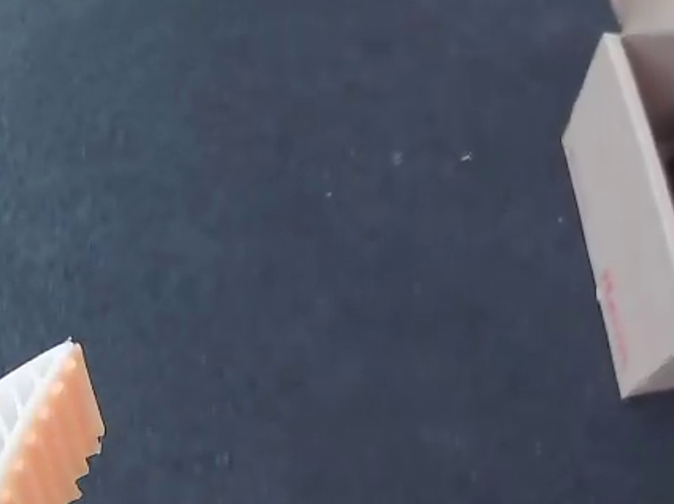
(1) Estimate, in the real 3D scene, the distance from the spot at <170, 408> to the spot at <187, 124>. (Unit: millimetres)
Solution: Just about 136 millimetres.
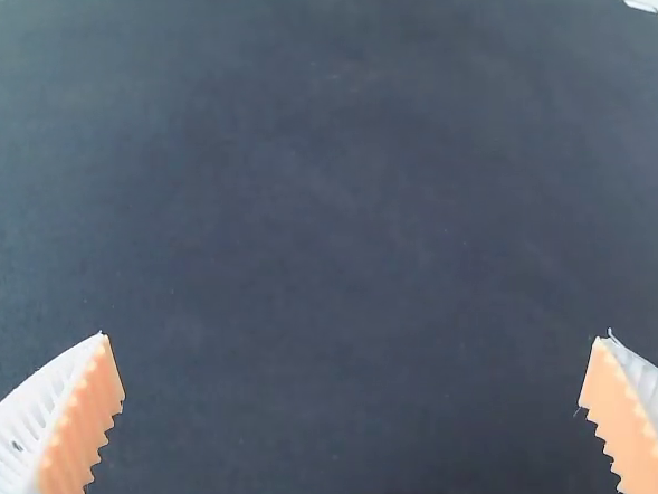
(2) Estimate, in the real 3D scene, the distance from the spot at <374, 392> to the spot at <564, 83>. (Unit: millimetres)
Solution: Just about 404 millimetres.
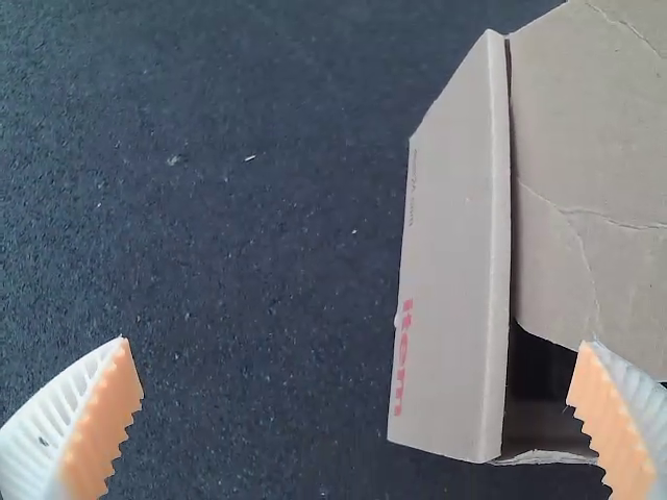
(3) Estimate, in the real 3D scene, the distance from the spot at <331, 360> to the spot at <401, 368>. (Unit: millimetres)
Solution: Just about 27 millimetres.
